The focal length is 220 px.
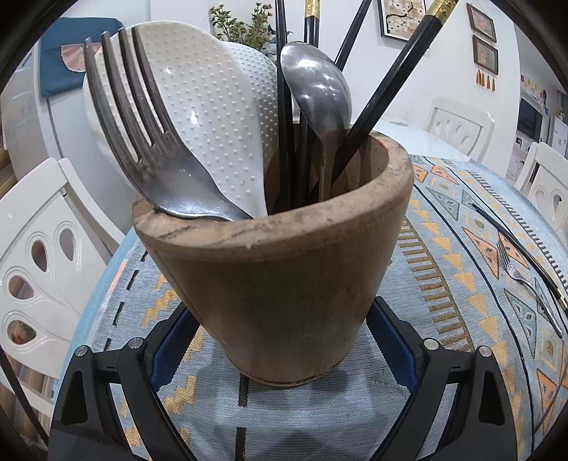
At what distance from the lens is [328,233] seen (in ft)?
0.127

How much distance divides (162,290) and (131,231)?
13.6cm

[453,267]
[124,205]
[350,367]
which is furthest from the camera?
[124,205]

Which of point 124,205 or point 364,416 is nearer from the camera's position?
point 364,416

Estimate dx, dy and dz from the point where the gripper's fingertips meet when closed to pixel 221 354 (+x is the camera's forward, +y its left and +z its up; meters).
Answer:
(0.000, 0.041, -0.046)

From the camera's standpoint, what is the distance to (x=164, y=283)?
0.180 m

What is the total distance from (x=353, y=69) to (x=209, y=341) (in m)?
1.090

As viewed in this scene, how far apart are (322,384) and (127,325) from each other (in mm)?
163

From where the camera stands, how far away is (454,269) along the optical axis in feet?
0.535

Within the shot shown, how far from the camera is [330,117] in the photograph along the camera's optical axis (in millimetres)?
71

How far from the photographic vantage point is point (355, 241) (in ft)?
0.139

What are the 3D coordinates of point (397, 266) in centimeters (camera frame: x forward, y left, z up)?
(17.7, -10.5, -2.7)

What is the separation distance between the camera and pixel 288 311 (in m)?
0.052

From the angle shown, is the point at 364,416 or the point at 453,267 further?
the point at 453,267

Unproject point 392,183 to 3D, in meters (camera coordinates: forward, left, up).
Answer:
(0.046, -0.026, 0.013)

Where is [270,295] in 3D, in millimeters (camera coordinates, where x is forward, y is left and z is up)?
(46, 2, -12)

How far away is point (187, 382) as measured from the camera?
114mm

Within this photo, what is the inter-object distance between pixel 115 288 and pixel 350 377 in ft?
0.739

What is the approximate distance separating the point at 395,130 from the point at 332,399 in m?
0.793

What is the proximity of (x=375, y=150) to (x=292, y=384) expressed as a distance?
127 millimetres

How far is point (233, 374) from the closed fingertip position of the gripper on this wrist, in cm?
6.4

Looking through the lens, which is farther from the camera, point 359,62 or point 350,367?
point 359,62

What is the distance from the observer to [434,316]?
5.26 inches

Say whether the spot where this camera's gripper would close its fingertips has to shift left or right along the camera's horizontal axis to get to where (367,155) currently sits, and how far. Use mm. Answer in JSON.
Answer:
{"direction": "right", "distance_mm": 35}

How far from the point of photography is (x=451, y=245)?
0.614 ft

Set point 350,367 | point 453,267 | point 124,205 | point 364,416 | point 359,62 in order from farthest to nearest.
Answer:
point 124,205 → point 359,62 → point 453,267 → point 350,367 → point 364,416

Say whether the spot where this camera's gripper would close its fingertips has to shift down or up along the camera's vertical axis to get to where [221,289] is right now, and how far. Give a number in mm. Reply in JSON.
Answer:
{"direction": "up", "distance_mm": 24}
